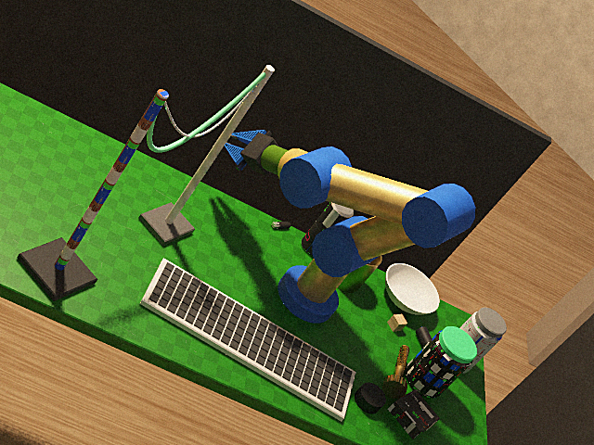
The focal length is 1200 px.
- 3D distance between the point at [536, 187] and the bowl at [411, 289]: 2.41 m.
- range to the cap at [369, 398]: 2.28 m.
- the cube at [397, 323] depth: 2.48 m.
